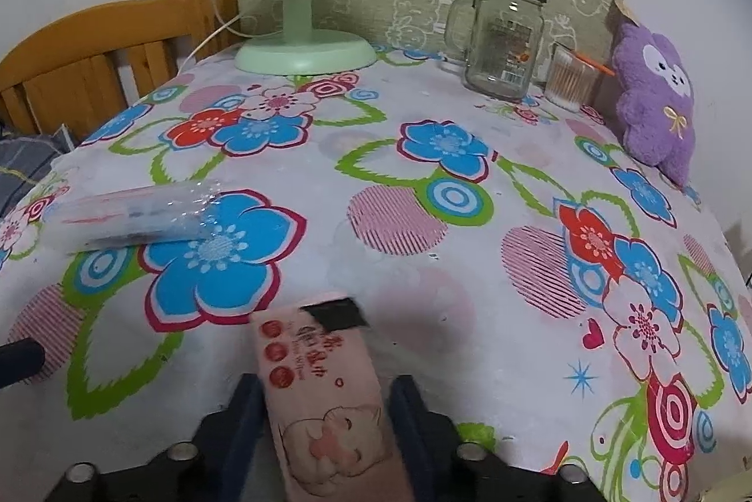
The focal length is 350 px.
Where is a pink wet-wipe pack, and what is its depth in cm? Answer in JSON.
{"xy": [346, 481], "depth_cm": 10.0}
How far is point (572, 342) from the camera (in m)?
0.14
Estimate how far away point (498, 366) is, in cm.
13.2
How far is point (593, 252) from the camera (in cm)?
17.2
